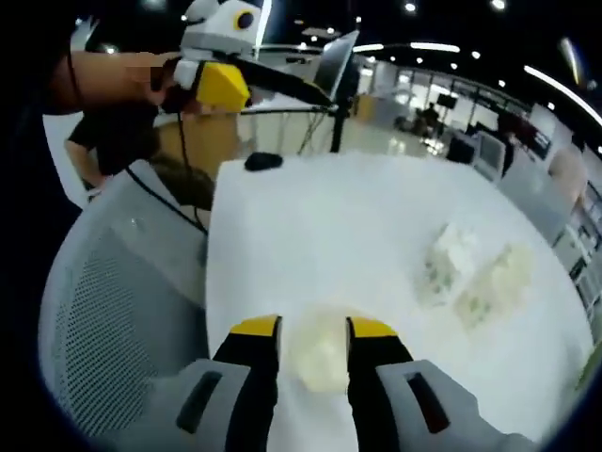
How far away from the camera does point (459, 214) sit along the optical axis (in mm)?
418

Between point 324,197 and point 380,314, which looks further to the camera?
point 324,197

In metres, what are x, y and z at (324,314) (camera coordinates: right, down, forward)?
(0.016, 0.101, 0.219)

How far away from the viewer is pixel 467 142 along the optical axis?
2838mm

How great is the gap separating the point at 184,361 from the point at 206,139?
177.5cm

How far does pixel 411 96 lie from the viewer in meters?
4.146

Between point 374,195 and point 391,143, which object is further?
point 391,143

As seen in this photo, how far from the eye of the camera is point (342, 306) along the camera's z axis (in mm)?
229

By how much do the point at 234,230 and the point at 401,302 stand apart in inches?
10.78

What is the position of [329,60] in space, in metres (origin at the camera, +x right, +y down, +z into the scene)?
(0.063, -0.556, 0.481)

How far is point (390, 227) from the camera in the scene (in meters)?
0.349

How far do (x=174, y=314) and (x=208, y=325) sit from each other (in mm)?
44

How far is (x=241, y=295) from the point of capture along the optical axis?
0.747 feet

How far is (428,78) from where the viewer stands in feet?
11.764

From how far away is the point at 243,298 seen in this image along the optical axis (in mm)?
224

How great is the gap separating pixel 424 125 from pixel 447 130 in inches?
27.44

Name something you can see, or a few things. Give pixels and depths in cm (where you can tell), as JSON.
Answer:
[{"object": "pale paper cup", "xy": [320, 353], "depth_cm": 18.4}, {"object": "white counter", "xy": [357, 226], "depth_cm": 34.2}, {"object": "grey mesh chair", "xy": [122, 282]}]

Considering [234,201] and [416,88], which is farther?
[416,88]
